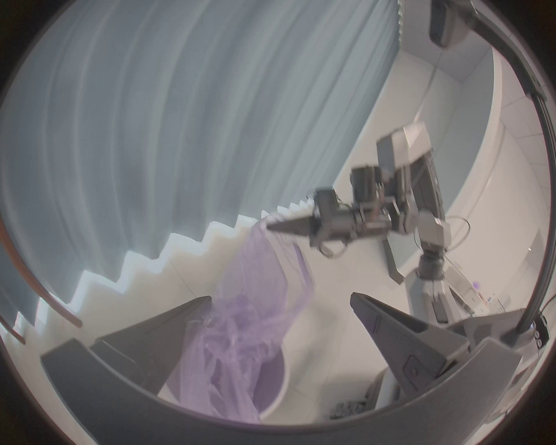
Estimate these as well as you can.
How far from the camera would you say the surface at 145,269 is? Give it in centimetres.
It's roughly 42.1 centimetres from the lens.

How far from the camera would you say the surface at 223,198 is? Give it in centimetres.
It's roughly 65.8 centimetres from the lens.

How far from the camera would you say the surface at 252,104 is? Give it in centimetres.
It's roughly 46.8 centimetres from the lens.

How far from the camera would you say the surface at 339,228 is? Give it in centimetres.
It's roughly 21.0 centimetres from the lens.

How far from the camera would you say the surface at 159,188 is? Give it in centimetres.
It's roughly 35.4 centimetres from the lens.

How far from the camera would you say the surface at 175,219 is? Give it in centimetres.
It's roughly 49.6 centimetres from the lens.

